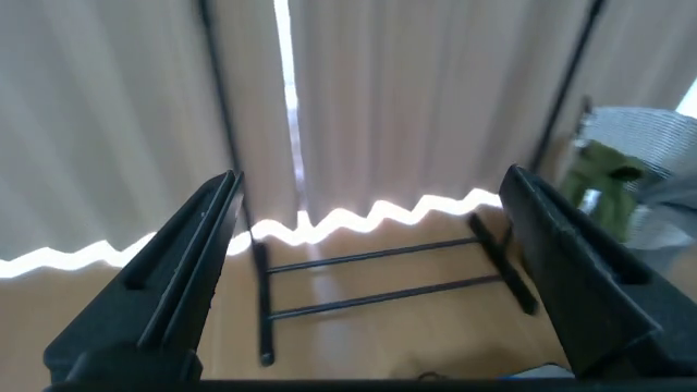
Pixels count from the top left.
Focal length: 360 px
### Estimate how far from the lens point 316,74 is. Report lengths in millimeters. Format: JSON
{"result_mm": 910}

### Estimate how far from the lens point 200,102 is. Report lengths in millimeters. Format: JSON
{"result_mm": 875}

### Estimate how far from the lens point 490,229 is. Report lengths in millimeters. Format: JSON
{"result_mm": 1184}

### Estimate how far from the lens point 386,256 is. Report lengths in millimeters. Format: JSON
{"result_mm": 1117}

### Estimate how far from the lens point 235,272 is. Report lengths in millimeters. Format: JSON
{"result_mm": 1061}

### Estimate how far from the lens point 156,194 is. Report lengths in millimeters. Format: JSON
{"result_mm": 1047}

